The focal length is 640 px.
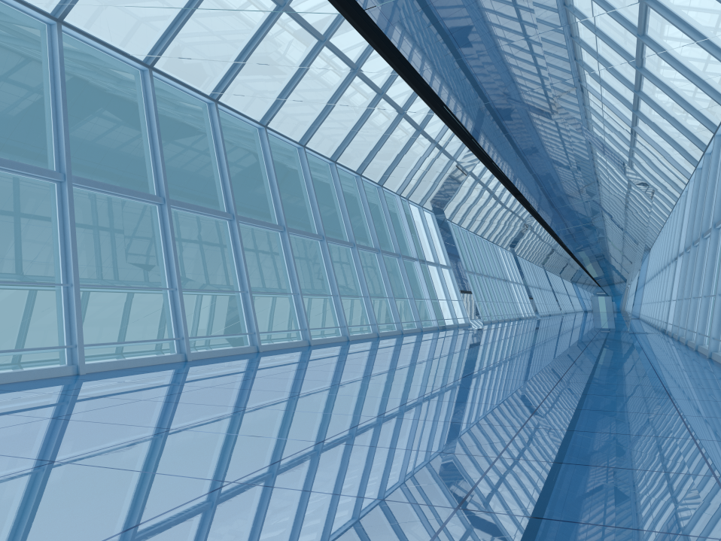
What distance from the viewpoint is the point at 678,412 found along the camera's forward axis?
17.5 ft

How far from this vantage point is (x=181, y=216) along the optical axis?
42631mm

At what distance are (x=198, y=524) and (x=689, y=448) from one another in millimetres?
2786

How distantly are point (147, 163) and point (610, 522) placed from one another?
46.2 m

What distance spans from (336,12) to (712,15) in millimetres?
5076

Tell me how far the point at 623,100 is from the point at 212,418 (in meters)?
8.77

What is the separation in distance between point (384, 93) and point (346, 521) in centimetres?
720

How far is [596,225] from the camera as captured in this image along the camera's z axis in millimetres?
26875

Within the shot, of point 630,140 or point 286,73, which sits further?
point 630,140

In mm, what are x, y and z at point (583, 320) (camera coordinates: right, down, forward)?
(12426, 2601, 38064)

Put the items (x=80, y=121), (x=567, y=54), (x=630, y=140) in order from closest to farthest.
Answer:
(x=567, y=54) → (x=630, y=140) → (x=80, y=121)

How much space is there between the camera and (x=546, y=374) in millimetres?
8142

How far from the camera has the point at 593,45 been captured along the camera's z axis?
26.1 feet

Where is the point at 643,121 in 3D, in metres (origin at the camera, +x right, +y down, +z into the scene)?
(5.52, -2.80, 12.15)

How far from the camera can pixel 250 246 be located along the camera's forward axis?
127 ft

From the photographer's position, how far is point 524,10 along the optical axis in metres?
6.59

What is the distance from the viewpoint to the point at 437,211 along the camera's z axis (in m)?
24.1

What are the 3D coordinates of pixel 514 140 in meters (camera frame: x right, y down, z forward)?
(2.90, -2.37, 11.86)

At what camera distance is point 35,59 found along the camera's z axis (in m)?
49.5

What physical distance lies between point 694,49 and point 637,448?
23.0ft

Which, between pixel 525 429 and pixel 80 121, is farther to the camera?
pixel 80 121

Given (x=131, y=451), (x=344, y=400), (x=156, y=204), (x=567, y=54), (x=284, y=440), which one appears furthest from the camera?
(x=156, y=204)

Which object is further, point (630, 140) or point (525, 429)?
point (630, 140)
